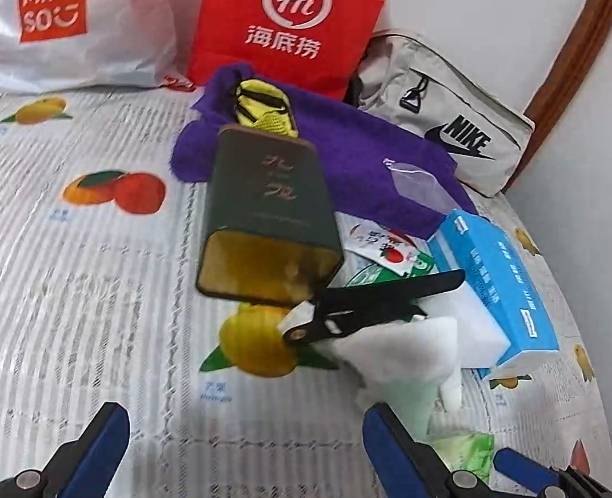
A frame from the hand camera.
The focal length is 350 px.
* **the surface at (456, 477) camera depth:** 69 mm
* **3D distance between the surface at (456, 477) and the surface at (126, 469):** 145 mm
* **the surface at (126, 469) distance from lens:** 126 mm
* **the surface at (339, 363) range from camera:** 220 mm
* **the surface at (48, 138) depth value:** 263 mm
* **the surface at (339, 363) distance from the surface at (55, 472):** 186 mm
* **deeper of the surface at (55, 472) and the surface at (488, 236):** the surface at (488, 236)
